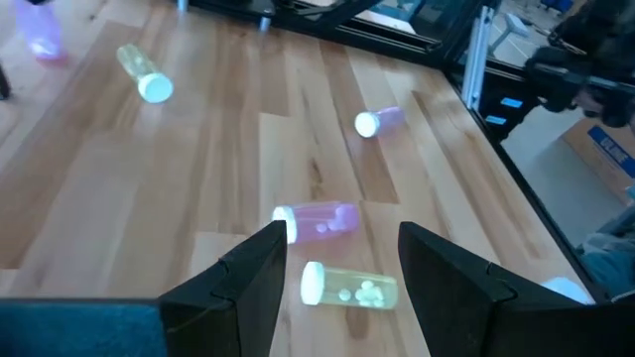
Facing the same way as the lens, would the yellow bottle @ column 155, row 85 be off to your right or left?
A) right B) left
B) left
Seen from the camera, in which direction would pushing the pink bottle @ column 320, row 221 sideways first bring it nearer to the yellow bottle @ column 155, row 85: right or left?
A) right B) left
B) left
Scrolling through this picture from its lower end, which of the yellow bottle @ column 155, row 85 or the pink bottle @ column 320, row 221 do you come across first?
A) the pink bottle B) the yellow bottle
A) the pink bottle
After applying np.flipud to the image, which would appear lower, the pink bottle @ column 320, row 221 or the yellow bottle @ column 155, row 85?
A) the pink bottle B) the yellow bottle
B) the yellow bottle
